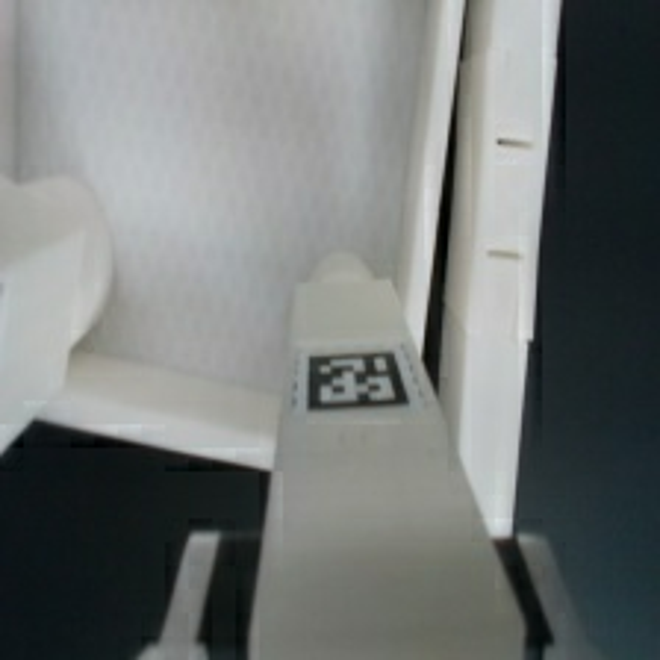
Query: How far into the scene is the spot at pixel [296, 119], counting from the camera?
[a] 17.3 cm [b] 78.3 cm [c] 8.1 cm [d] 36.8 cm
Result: [a]
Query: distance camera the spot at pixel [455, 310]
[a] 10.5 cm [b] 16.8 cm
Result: [b]
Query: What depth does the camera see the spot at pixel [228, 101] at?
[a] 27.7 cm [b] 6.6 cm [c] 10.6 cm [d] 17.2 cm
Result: [d]
